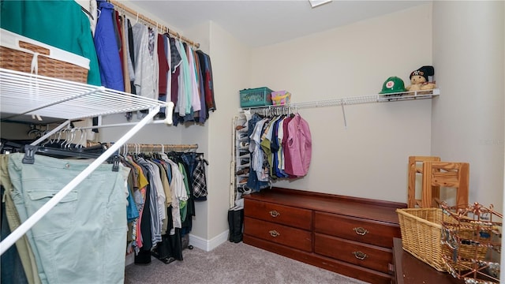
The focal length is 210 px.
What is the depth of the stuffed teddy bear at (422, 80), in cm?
192.4
